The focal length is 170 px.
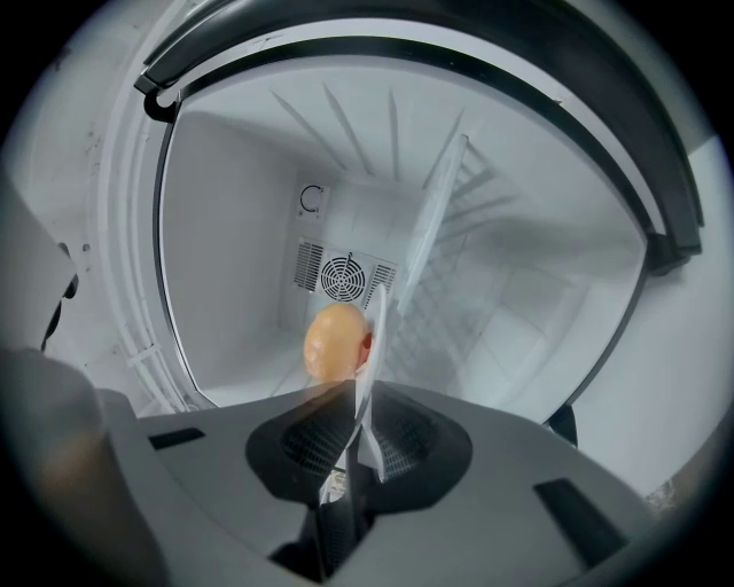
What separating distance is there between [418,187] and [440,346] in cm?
28.4

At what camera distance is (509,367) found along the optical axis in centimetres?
17.2

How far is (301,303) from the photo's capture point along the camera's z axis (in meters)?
0.34

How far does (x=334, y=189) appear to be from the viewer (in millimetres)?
262

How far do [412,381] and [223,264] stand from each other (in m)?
0.41

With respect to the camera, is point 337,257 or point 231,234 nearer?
point 231,234

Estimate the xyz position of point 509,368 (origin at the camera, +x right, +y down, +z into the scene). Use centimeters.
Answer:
(18.8, 9.3, 17.2)

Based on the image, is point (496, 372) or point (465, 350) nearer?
point (496, 372)

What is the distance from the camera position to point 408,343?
1.083ft

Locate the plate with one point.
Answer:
[419, 253]

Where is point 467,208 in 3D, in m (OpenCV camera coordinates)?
(0.156, -0.130, 0.217)

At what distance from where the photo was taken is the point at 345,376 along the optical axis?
0.16 metres

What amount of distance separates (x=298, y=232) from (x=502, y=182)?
0.30 meters

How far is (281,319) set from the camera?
36.9cm

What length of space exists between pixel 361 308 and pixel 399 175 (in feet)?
0.73

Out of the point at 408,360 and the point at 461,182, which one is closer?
the point at 461,182

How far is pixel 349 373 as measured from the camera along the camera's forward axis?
0.16 metres

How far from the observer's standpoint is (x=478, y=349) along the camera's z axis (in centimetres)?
25.0
